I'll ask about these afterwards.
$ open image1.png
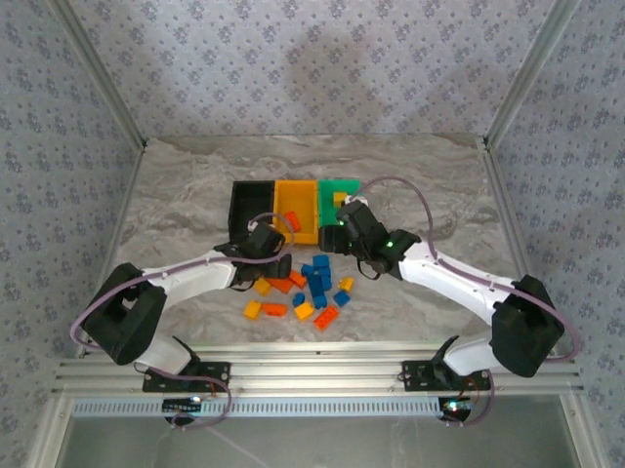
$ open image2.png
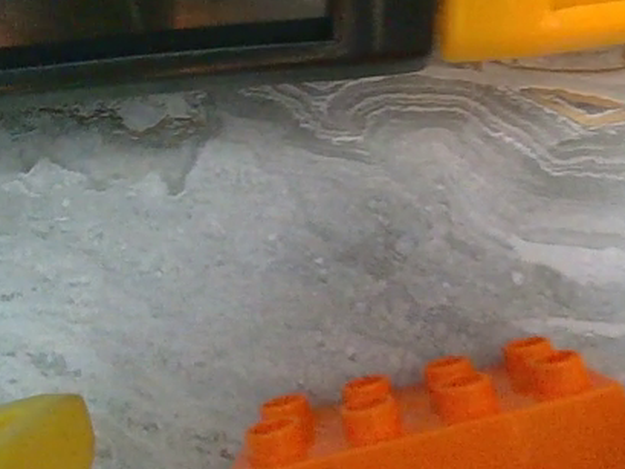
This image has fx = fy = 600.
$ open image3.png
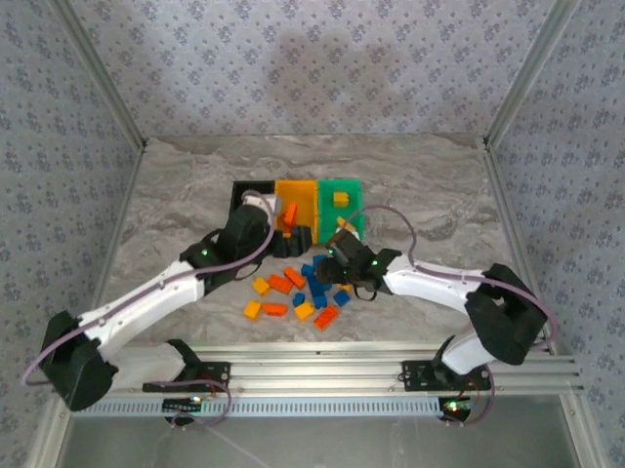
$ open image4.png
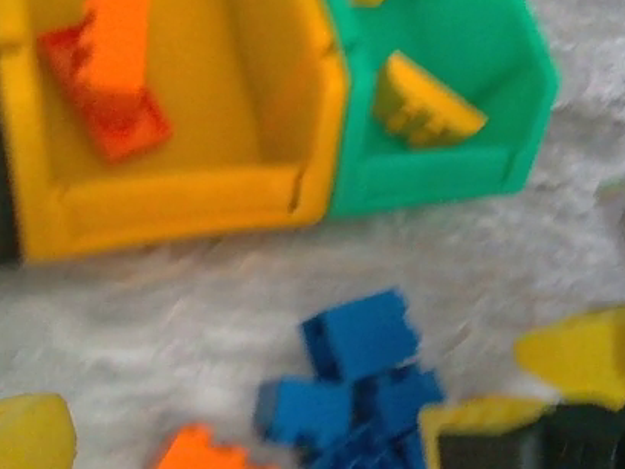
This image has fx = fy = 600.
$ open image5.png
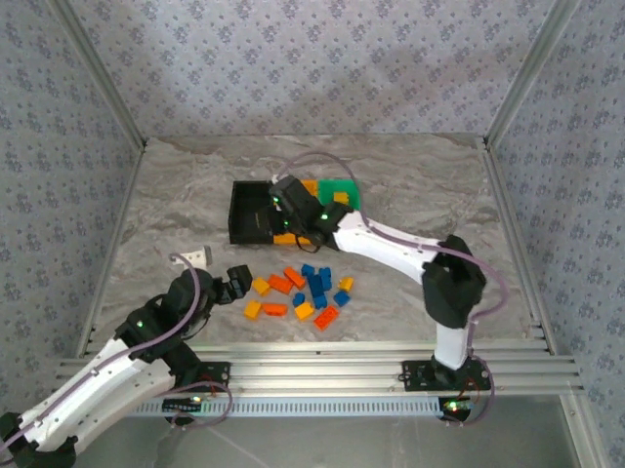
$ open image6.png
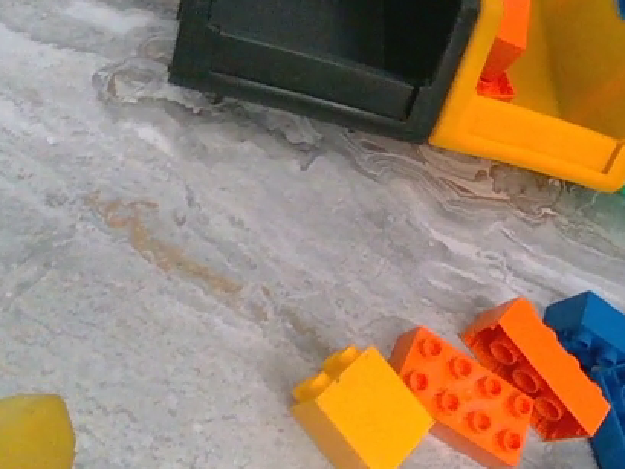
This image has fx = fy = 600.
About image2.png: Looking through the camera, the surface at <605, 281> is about 120 mm away.
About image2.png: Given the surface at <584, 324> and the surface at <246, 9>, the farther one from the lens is the surface at <584, 324>.
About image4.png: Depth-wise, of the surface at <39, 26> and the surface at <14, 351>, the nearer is the surface at <14, 351>.
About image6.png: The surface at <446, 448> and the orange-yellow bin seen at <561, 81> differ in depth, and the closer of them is the surface at <446, 448>.
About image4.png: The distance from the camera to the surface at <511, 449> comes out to 167 mm.
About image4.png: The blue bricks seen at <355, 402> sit 261 mm from the camera.
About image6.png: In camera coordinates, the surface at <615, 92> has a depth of 317 mm.
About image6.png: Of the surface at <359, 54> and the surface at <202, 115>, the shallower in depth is the surface at <202, 115>.
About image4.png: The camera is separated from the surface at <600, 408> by 165 mm.
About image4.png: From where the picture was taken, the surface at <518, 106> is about 302 mm away.
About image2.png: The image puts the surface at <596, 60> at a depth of 121 mm.
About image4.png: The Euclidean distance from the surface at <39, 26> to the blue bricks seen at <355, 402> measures 220 mm.
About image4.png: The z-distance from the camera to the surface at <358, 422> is 262 mm.
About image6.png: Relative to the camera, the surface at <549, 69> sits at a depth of 370 mm.
